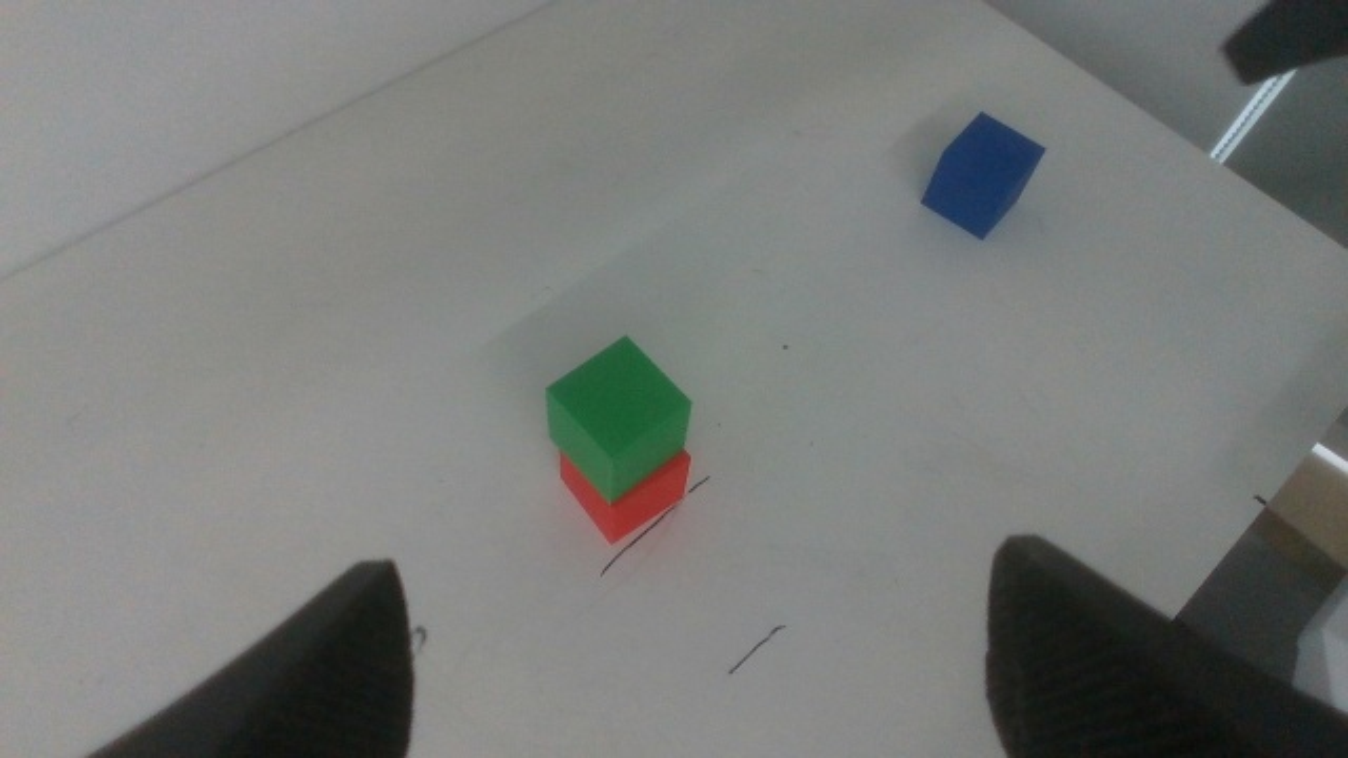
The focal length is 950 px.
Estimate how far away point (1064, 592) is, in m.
0.098
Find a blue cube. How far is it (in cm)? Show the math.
Position in the image: (990, 158)
Endpoints: (943, 152), (1017, 196)
Span in pixels = √((1017 − 943)² + (196 − 152)²) = 86 px
Real span ≈ 5.5 cm
Depth = focal length × real span ÷ span in pixels = 950 × 5.5 ÷ 86 = 60.8 cm
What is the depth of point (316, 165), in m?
0.655
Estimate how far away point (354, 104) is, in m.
0.688
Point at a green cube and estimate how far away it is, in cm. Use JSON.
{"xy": [620, 411], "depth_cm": 42.5}
